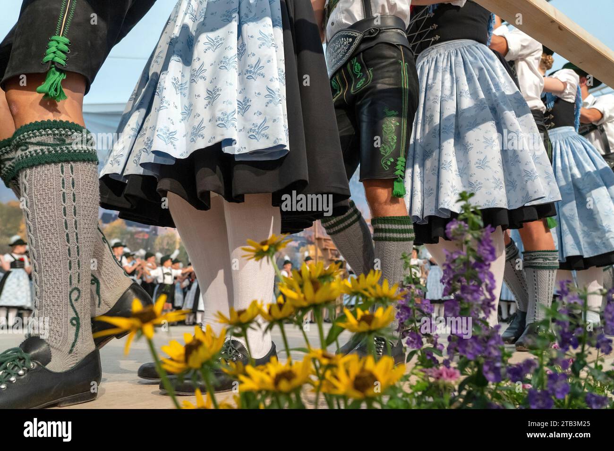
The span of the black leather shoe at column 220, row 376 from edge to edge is 0.07 m.
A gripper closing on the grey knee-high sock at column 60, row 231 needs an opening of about 0.11 m.
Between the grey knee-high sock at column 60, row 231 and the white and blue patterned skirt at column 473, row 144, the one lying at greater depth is the white and blue patterned skirt.
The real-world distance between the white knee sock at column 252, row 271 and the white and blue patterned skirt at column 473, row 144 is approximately 0.85 m.
